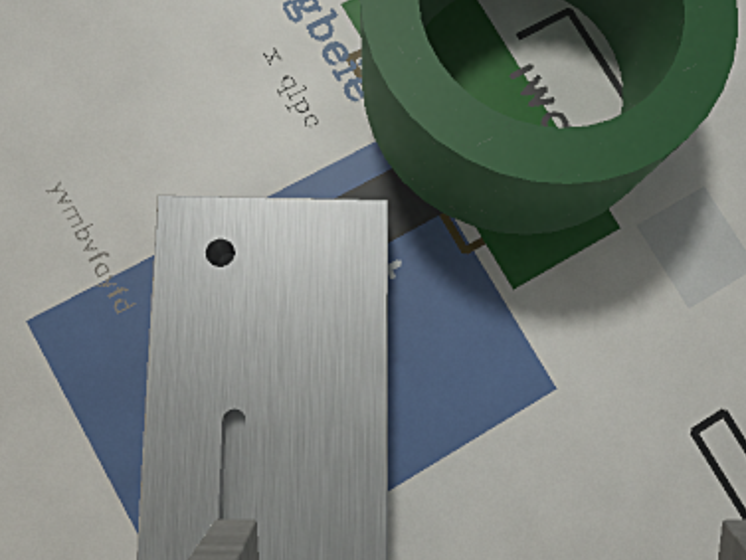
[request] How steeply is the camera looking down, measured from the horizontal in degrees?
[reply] approximately 78 degrees
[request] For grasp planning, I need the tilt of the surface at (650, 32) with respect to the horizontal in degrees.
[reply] approximately 90 degrees
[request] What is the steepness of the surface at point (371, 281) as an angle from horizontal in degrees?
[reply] approximately 0 degrees
